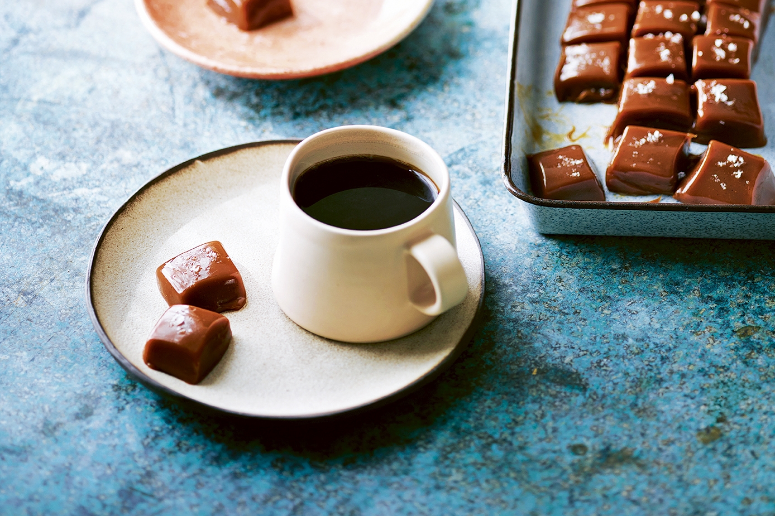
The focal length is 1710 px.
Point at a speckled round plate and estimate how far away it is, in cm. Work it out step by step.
Position in the image: (260, 324)
Endpoints: (105, 231), (433, 375)
Size in pixels = √((433 - 105)² + (375 - 231)²) = 358 px
Physical size ≈ 15.8 cm
Distance = focal length · physical size / size in pixels = 1710 · 15.8 / 358 = 75.5 cm
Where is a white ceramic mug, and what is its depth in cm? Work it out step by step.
Position in the image: (367, 257)
Endpoints: (362, 125), (369, 339)
Size in pixels = √((369 - 362)² + (339 - 125)²) = 214 px
Physical size ≈ 9.1 cm
Distance = focal length · physical size / size in pixels = 1710 · 9.1 / 214 = 72.7 cm
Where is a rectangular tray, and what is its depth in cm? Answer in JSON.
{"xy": [591, 121], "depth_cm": 87.2}
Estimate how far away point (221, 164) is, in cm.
83.0
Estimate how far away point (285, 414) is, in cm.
71.1
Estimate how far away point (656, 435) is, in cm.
71.6
